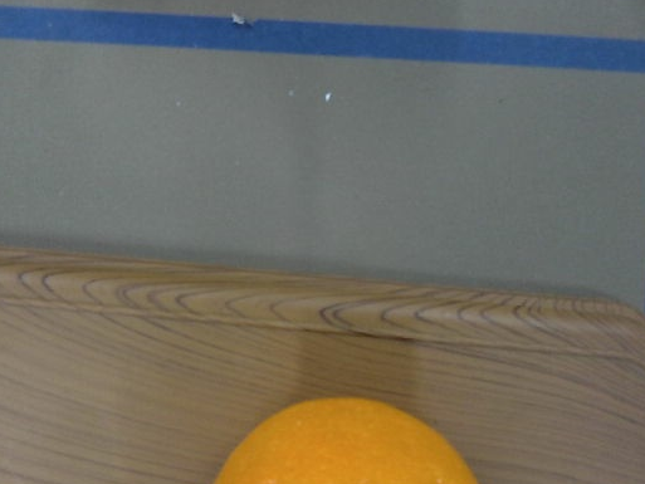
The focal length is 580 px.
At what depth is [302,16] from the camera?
0.584ft

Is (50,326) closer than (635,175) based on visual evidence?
Yes

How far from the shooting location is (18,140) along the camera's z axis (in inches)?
6.88

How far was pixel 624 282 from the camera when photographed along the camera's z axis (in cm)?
18.7

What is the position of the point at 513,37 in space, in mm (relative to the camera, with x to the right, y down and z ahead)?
(58, -63, 182)

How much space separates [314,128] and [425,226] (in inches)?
1.80

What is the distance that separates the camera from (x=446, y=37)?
0.592ft

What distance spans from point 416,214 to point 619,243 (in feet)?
0.209

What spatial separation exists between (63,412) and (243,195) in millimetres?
83

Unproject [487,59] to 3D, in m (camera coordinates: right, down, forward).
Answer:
(0.050, -0.056, 0.181)

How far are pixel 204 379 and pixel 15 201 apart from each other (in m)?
0.080

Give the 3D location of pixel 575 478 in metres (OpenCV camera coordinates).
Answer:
(0.074, 0.069, 0.175)

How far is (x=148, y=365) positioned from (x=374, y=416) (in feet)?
0.220

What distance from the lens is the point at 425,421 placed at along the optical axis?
6.77 inches

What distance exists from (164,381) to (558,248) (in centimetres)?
12.7

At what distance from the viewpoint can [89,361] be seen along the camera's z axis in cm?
16.6

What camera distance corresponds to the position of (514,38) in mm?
182

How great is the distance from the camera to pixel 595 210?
0.607ft

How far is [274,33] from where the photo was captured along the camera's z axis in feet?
0.583
